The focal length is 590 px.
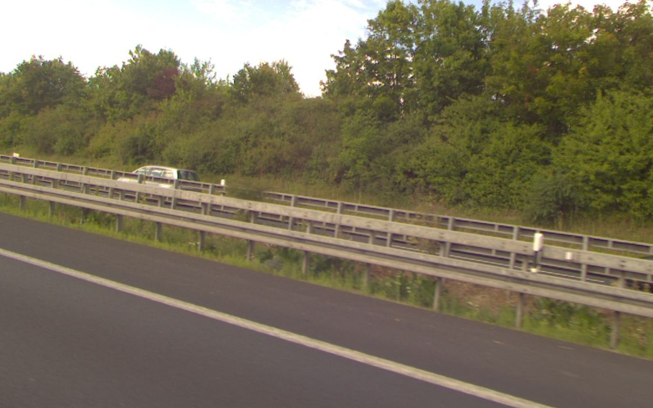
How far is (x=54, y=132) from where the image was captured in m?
57.5

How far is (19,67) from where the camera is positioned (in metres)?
68.6

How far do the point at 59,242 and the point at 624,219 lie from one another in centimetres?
2553

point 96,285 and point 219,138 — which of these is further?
point 219,138

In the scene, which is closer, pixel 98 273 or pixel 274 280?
pixel 98 273

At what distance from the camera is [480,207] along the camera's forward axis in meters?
31.4

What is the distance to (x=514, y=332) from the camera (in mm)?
7848

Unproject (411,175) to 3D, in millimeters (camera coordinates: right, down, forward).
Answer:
(5079, -1609, 34867)

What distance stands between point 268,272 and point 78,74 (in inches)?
2627

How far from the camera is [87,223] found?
1418 centimetres

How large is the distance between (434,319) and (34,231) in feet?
27.7

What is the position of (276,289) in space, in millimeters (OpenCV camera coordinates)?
(-745, 1231, 8766)

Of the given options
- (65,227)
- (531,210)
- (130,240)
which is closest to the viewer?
(130,240)

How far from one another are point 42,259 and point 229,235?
11.9 feet

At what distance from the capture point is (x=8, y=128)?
221 feet

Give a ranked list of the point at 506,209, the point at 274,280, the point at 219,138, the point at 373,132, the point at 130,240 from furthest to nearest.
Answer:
the point at 219,138
the point at 373,132
the point at 506,209
the point at 130,240
the point at 274,280

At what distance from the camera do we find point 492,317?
31.3 feet

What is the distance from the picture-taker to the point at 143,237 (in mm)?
12589

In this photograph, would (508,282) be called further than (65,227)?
No

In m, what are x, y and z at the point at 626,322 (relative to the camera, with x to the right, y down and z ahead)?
(5.08, 1.93, 9.92)

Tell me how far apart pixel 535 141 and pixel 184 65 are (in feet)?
115

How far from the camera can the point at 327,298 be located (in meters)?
8.60

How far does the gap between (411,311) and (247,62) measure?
4383 centimetres
